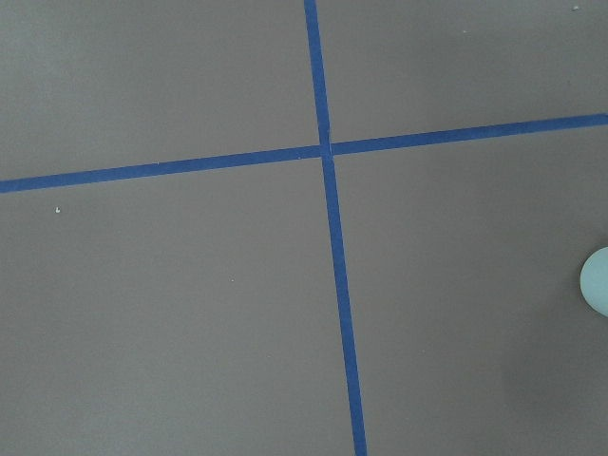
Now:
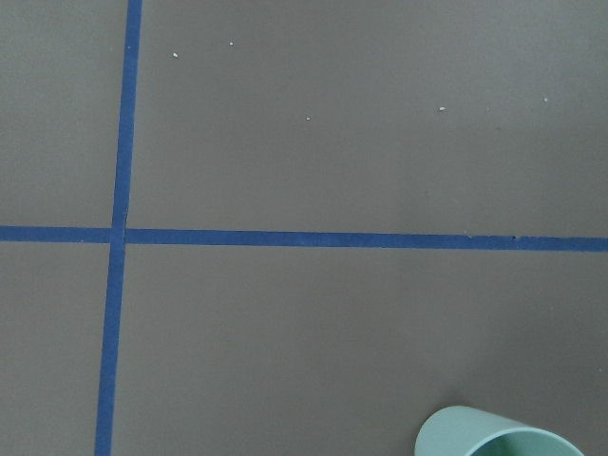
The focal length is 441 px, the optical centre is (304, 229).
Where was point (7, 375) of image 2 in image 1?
[262, 266]
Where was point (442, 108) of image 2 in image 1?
[575, 8]
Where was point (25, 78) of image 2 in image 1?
[227, 30]
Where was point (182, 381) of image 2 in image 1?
[395, 254]
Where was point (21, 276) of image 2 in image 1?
[258, 191]
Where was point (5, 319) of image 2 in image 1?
[252, 225]
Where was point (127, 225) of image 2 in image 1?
[332, 141]
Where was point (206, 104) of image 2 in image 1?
[379, 32]
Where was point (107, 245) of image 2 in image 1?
[319, 158]
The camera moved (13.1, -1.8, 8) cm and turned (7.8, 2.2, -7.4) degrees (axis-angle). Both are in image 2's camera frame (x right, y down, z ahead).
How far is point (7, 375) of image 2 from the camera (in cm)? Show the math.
Same point in image 1: (262, 266)
Lens distortion: small
Corrected for the turn = (262, 266) rotated by (-7.8, -2.2, 7.4) degrees = (235, 321)
Disparity in x = 235 - 7 = 228 px
Pixels from centre = 235 - 304 = -69 px
Depth = (focal length * move right - pixels from centre * move ahead) / disparity = (441 * 13.1 - (-69) * 8) / 228 = (5777.1 - (-552)) / 228 = 6329.1 / 228 = 27.8 cm
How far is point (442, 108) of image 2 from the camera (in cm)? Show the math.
Same point in image 1: (575, 8)
Lens distortion: small
Corrected for the turn = (575, 8) rotated by (-7.8, -2.2, 7.4) degrees = (560, 115)
Disparity in x = 560 - 442 = 118 px
Pixels from centre = 560 - 304 = 256 px
Depth = (focal length * move right - pixels from centre * move ahead) / disparity = (441 * 13.1 - 256 * 8) / 118 = (5777.1 - 2048) / 118 = 3729.1 / 118 = 31.6 cm
